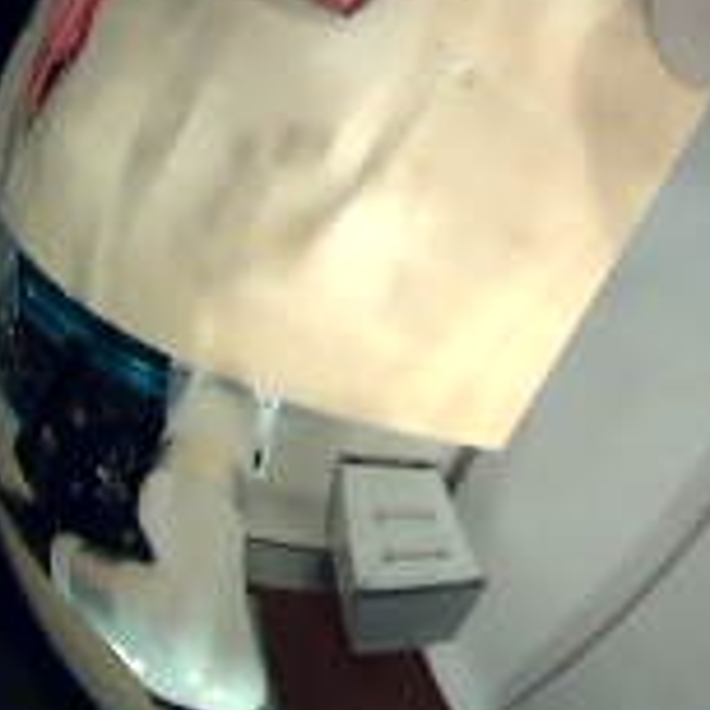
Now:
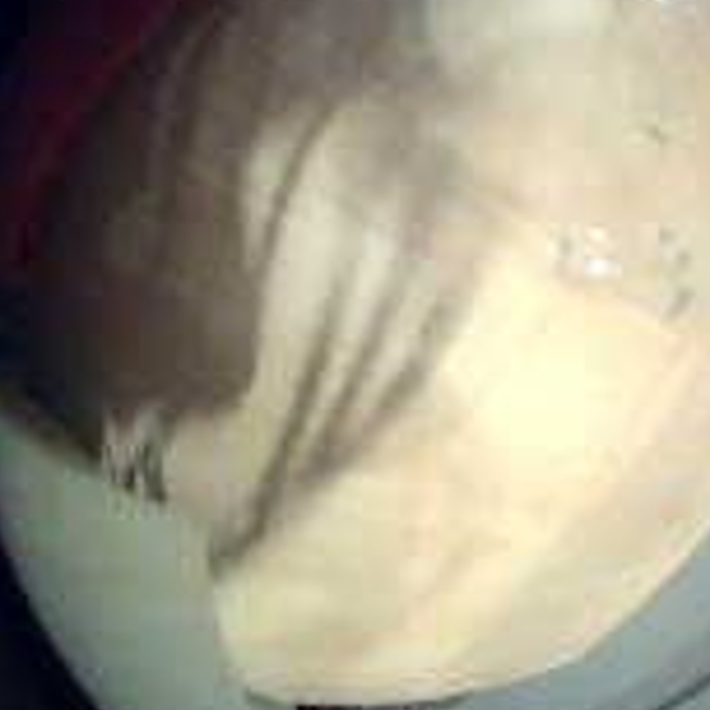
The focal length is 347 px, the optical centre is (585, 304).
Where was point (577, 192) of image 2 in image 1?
[422, 41]
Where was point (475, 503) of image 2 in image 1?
[390, 150]
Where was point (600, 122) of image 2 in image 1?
[428, 23]
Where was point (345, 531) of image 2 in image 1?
[341, 150]
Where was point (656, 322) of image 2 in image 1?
[461, 86]
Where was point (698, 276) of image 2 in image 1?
[479, 71]
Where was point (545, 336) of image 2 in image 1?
[415, 82]
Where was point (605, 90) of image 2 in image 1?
[429, 15]
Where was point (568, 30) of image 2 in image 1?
[417, 2]
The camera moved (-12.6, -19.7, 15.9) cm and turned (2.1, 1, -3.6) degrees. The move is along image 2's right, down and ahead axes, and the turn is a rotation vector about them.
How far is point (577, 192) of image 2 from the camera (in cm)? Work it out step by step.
Same point in image 1: (422, 41)
Lens distortion: too large to triangulate
Estimated depth ≈ 8.0 cm
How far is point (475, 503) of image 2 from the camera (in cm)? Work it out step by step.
Same point in image 1: (390, 150)
Lens distortion: too large to triangulate
Estimated depth ≈ 10.1 cm
